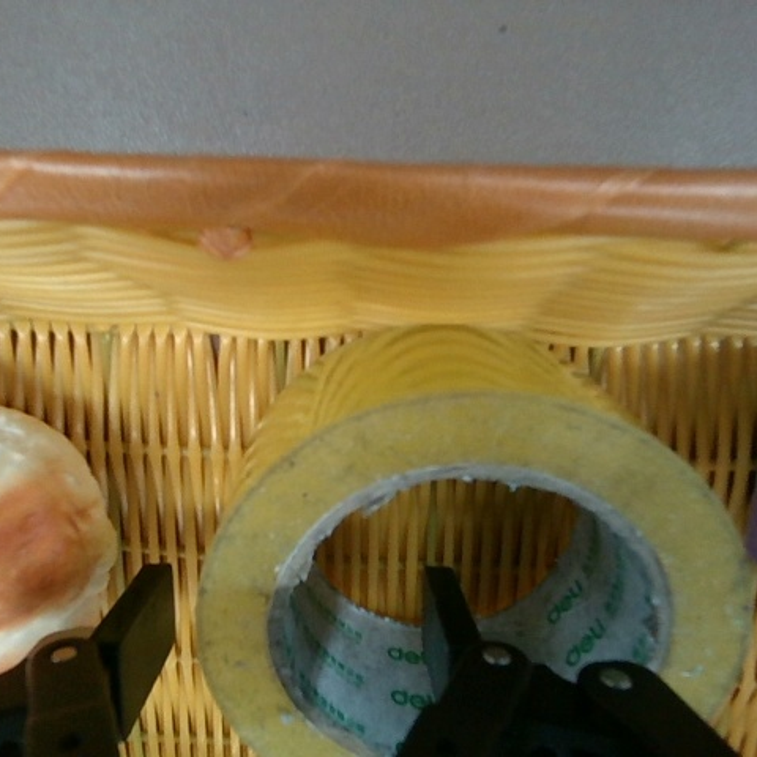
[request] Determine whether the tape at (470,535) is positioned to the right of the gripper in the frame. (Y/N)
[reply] Y
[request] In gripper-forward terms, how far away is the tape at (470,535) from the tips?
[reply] About 0.6 inches
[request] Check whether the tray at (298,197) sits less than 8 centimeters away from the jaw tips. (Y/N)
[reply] N
